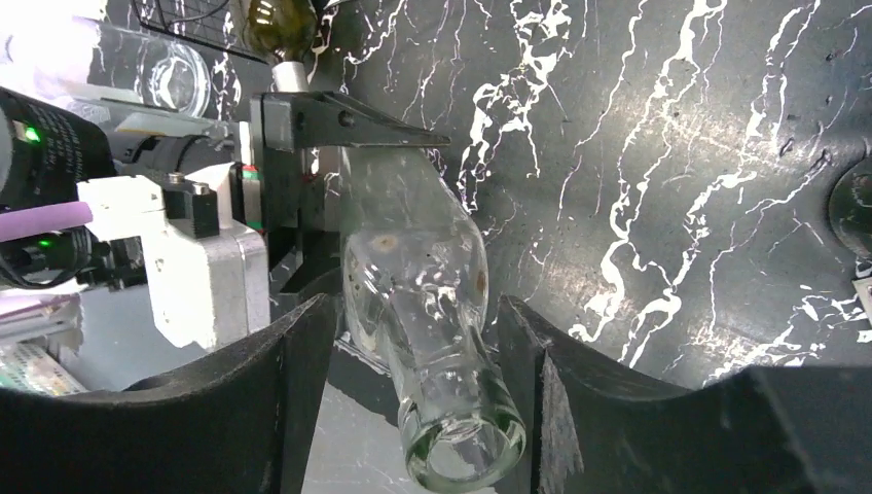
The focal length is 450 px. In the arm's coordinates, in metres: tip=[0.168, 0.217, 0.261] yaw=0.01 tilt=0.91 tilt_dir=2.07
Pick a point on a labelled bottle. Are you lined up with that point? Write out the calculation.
Labelled bottle: at (412, 246)
Going straight down, the gripper lands at: (428, 298)
Offset right in the image ~ -0.017 m
Offset up in the image ~ 0.016 m
Image right, in the arm's axes = (cos(yaw), sin(yaw)) = (cos(0.01), sin(0.01)) = (1.000, 0.010)
Image up, in the arm's axes = (-sin(yaw), cos(yaw)) = (-0.010, 1.000)
Move = offset right * image right + offset up * image up = -0.017 * (1.000, 0.010) + 0.016 * (-0.010, 1.000) = (-0.017, 0.016) m
Target = tip + move = (0.168, 0.217) + (-0.017, 0.016) = (0.151, 0.233) m
Distance to move = sqrt((-0.017)**2 + 0.016**2) = 0.023 m
Lined up (within 0.02 m)? 0.023 >= 0.02, so no
